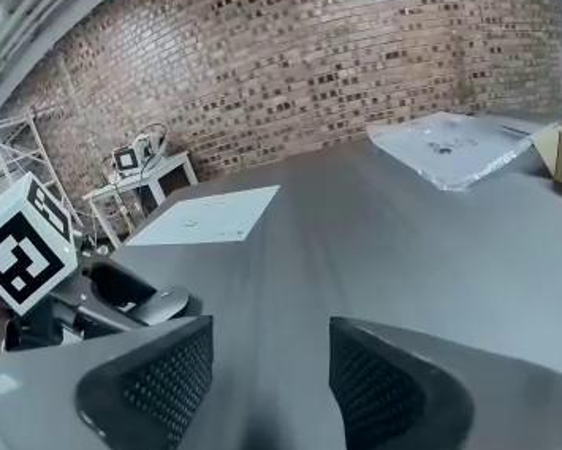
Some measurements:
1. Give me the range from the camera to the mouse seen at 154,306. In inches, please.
9.8 in
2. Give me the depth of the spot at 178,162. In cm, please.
185.4 cm
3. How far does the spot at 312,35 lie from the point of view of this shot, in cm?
141.4 cm
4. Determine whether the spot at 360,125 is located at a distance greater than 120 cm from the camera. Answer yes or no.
Yes
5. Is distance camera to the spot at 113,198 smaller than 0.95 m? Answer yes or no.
No
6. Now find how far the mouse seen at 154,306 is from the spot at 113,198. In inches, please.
108.3 in
